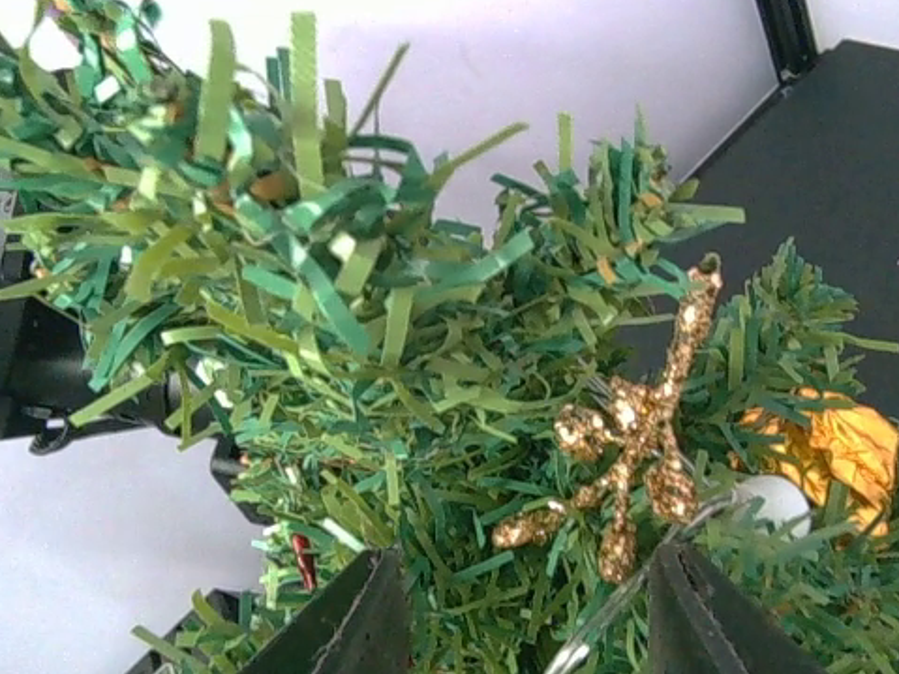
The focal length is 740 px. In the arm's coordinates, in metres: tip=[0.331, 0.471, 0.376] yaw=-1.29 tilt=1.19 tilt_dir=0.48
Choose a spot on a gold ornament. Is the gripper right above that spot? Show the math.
Gold ornament: pixel (629, 445)
Where the gripper would land: (606, 640)
Gap right in the picture ≈ 0.012 m
Gap up in the picture ≈ 0.024 m
Picture right, in the arm's axes = (cos(yaw), sin(yaw)) = (cos(-1.29), sin(-1.29)) = (0.277, -0.961)
Picture up, in the arm's axes = (-sin(yaw), cos(yaw)) = (0.961, 0.277)
Move = gap right × picture right + gap up × picture up = 0.012 × (0.277, -0.961) + 0.024 × (0.961, 0.277) = (0.026, -0.005) m
Goal = tip + move = (0.331, 0.471) + (0.026, -0.005) = (0.357, 0.466) m
Distance to move = √(0.026² + (-0.005)²) = 0.026 m
Lined up (within 0.02 m)? 0.026 ≥ 0.02, so no
